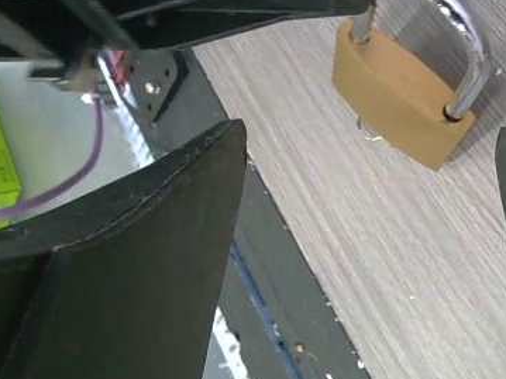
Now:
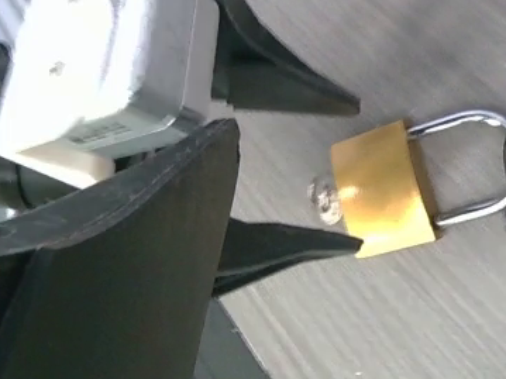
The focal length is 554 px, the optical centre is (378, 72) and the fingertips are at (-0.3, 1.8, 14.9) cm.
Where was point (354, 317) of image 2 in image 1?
[411, 236]
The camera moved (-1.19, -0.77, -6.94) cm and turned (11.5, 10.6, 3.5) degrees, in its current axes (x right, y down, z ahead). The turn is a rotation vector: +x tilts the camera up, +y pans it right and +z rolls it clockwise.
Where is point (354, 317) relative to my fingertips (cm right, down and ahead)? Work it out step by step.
In image 1: (411, 236)
Lens distortion: small
Corrected for the turn = (411, 236) rotated by (-11.5, -10.6, -3.5) degrees = (321, 368)
Shift in y = 368 - 317 = 51 px
Pixels from centre = 368 - 72 = 296 px
Depth = (focal length * move down - pixels from centre * move ahead) / shift = (554 * (-0.77) - 296 * (-6.94)) / 51 = (-426.58 - (-2054.24)) / 51 = 1627.66 / 51 = 31.9 cm
Right of the camera = (x - centre x) * depth / focal length = (354 - 378) * 31.9 / 554 = -1.4 cm
Down from the camera = (y - centre y) * depth / focal length = (317 - 72) * 31.9 / 554 = 14.1 cm
From the fingertips = (right, down, depth) - fingertips = (-1.4, 14.1, 31.9) - (-0.3, 1.8, 14.9) = (-1.1, 12.3, 17.0) cm
Would closing now pinch that exact spot? no
